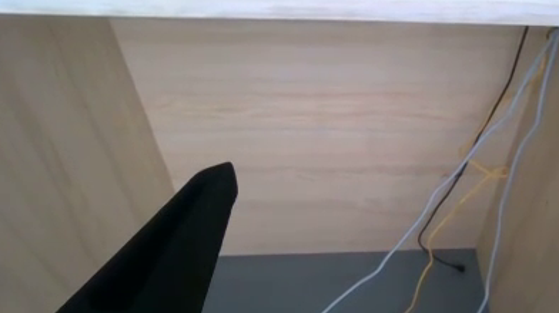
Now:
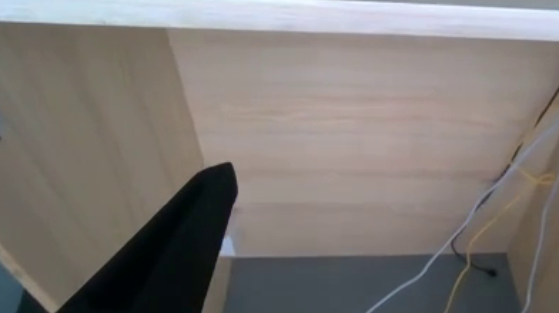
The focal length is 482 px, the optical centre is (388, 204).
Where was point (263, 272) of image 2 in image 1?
[230, 269]
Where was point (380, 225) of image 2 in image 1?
[344, 221]
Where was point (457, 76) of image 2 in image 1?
[407, 70]
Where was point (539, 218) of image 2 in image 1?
[501, 212]
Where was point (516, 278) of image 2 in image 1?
[483, 272]
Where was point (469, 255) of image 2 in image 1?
[432, 250]
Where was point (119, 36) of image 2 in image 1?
[51, 32]
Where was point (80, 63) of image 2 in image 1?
[1, 58]
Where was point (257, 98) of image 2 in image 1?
[209, 95]
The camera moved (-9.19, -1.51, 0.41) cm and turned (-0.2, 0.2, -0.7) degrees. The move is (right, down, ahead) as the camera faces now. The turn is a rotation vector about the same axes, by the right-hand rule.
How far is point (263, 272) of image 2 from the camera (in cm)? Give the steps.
In image 1: (230, 269)
Lens distortion: small
With the camera's turn undone = (230, 269) rotated by (0.2, -0.2, 0.7) degrees = (227, 265)
Disparity in x = 227 − 263 = -36 px
Pixels from centre = 227 − 388 = -161 px
Depth = (focal length × move right − pixels from centre × move ahead) ÷ disparity = (482 × (-9.19) − (-161) × 0.41) ÷ (-36) = (-4429.58 − (-66.01)) ÷ (-36) = -4363.57 ÷ (-36) = 121.2 cm
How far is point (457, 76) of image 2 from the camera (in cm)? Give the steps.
In image 1: (407, 70)
Lens distortion: small
With the camera's turn undone = (407, 70) rotated by (0.2, -0.2, 0.7) degrees = (407, 68)
Disparity in x = 407 − 457 = -50 px
Pixels from centre = 407 − 388 = 19 px
Depth = (focal length × move right − pixels from centre × move ahead) ÷ disparity = (482 × (-9.19) − 19 × 0.41) ÷ (-50) = (-4429.58 − 7.79) ÷ (-50) = -4437.37 ÷ (-50) = 88.7 cm
